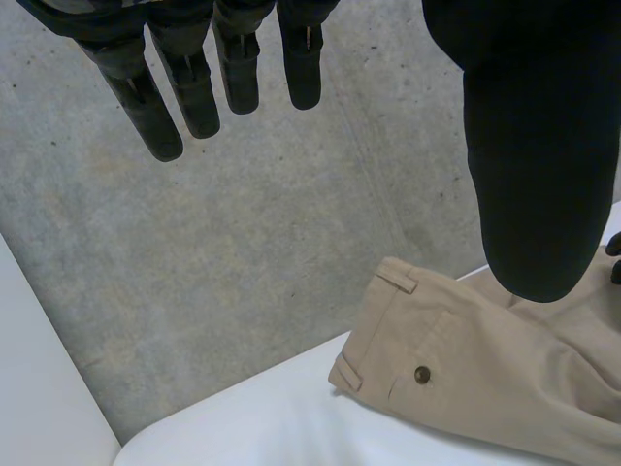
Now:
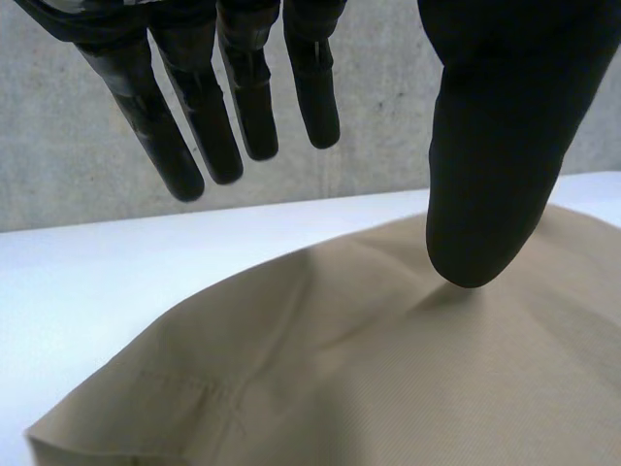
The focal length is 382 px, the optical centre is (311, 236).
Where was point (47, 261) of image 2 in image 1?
[209, 448]
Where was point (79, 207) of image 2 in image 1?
[211, 379]
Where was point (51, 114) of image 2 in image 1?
[173, 309]
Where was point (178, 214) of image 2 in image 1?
[293, 357]
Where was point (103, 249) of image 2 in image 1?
[249, 419]
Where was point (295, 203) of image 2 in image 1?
hidden
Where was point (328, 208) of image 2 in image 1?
hidden
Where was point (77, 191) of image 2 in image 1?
[206, 366]
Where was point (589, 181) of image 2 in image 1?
out of view
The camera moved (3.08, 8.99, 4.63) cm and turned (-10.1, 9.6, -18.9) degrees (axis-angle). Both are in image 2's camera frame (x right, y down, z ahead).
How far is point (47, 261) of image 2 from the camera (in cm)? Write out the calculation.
Same point in image 1: (209, 448)
Lens distortion: small
Without the rotation = (209, 448) rotated by (10.1, -9.6, 18.9) degrees = (93, 326)
Shift in y = 326 - 261 = 65 px
Pixels from centre = 326 - 236 = 90 px
Depth = (focal length * move down - pixels from centre * move ahead) / shift = (382 * 8.99 - 90 * 4.63) / 65 = (3434.18 - 416.7) / 65 = 3017.48 / 65 = 46.4 cm
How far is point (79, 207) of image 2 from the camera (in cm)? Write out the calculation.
Same point in image 1: (211, 379)
Lens distortion: small
Without the rotation = (211, 379) rotated by (10.1, -9.6, 18.9) degrees = (114, 263)
Shift in y = 263 - 207 = 56 px
Pixels from centre = 263 - 236 = 27 px
Depth = (focal length * move down - pixels from centre * move ahead) / shift = (382 * 8.99 - 27 * 4.63) / 56 = (3434.18 - 125.01) / 56 = 3309.17 / 56 = 59.1 cm
